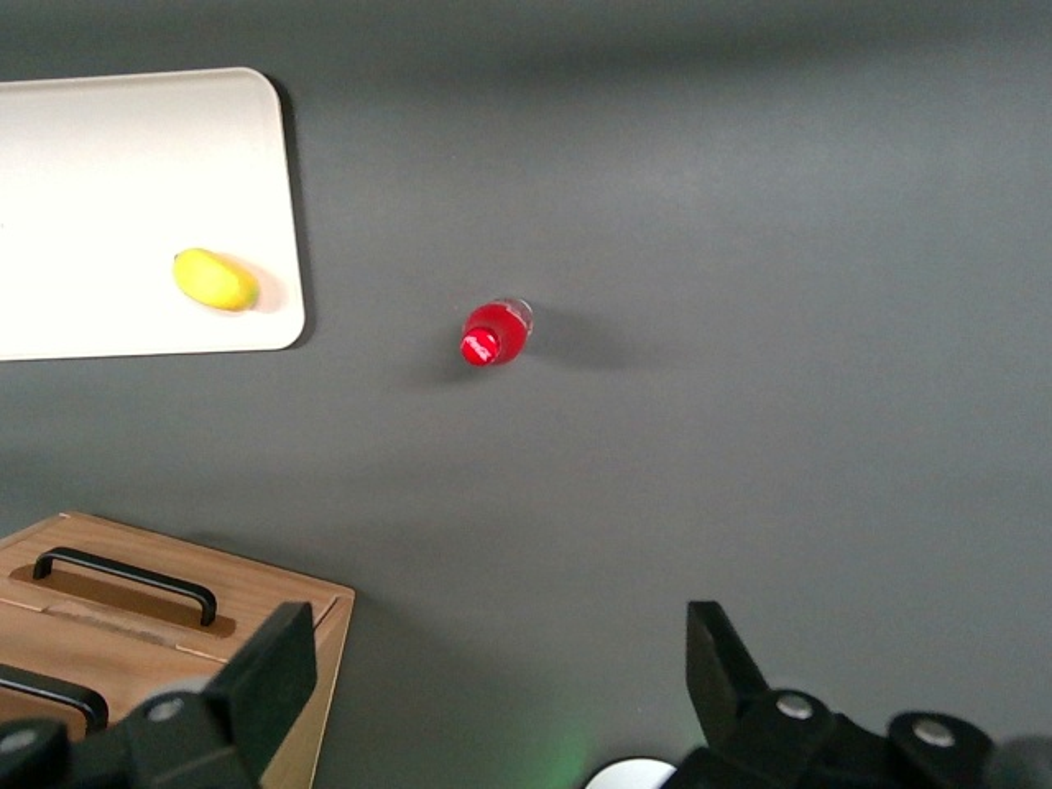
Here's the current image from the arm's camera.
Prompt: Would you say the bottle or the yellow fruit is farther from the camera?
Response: The yellow fruit is further away.

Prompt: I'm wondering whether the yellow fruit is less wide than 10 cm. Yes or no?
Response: Yes.

